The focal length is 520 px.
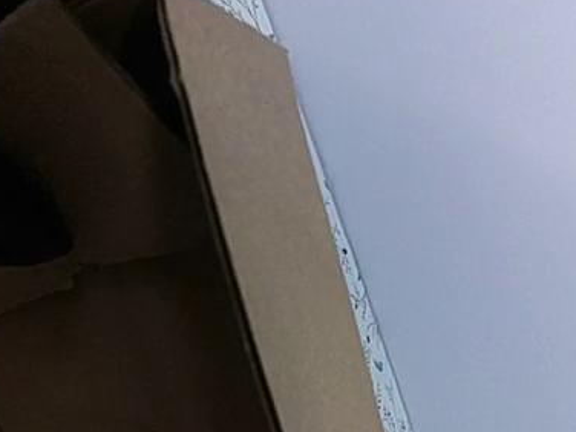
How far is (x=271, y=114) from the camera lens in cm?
9.8

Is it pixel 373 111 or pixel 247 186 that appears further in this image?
pixel 373 111

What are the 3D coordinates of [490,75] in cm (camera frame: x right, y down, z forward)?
(19.5, -14.1, 47.3)

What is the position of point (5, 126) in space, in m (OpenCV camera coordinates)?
(-0.048, -0.016, 0.080)

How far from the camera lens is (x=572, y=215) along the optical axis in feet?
1.567

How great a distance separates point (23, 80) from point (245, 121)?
0.121 ft

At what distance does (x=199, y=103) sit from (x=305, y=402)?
1.87 inches

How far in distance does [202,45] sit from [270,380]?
0.161 feet

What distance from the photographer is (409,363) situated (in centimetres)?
60.6

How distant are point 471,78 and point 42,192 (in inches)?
18.49

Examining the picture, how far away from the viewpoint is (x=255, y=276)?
7.4cm

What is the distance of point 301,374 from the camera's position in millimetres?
80

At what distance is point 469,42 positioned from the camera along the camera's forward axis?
0.472 meters

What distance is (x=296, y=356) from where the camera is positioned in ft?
0.263

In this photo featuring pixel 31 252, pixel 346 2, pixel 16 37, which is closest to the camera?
pixel 16 37

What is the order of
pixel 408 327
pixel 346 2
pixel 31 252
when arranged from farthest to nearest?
pixel 408 327 → pixel 346 2 → pixel 31 252

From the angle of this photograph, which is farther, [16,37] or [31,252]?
[31,252]

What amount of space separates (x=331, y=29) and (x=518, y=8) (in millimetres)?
191

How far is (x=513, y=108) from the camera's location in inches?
18.61

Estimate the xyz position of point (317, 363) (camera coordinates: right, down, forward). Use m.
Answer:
(0.005, 0.026, 0.088)

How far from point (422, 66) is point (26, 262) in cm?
46.7

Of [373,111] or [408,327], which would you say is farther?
[408,327]

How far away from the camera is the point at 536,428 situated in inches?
22.09
